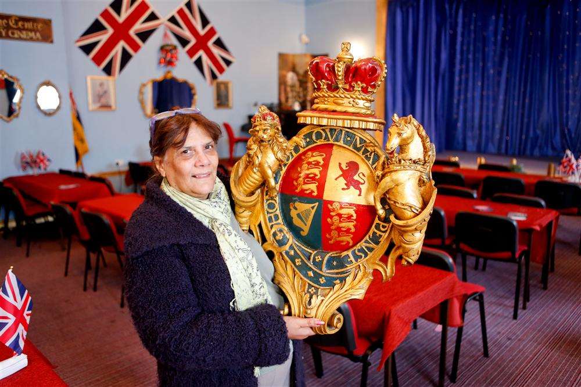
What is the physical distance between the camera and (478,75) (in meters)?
8.66

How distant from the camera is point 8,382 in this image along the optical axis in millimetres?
1611

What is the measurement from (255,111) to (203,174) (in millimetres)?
8953

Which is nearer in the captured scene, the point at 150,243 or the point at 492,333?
the point at 150,243

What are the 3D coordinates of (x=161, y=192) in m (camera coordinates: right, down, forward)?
(-0.38, 0.00, 1.30)

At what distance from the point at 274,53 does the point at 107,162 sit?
4.59 meters

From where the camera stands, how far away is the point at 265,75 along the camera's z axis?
1019cm

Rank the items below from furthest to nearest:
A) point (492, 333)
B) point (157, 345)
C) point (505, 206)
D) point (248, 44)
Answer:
point (248, 44) > point (505, 206) > point (492, 333) > point (157, 345)

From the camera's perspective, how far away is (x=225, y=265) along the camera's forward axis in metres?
1.25

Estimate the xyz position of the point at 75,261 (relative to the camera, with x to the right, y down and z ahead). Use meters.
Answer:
(-2.42, 0.77, 4.98)

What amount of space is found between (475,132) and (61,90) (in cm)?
753

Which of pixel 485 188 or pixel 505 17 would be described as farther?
pixel 505 17

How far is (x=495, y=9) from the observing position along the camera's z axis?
824cm

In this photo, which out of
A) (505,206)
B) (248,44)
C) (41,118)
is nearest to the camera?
(505,206)

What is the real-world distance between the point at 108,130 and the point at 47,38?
1953 millimetres

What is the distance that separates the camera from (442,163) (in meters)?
6.84

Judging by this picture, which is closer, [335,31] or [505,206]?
[505,206]

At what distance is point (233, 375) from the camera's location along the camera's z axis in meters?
1.30

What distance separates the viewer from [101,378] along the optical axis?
9.25 feet

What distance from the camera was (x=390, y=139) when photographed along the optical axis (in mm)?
1048

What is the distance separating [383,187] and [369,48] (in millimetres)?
9404

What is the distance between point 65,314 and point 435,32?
836cm

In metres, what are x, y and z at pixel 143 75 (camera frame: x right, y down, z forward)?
(-2.74, -2.20, 8.26)
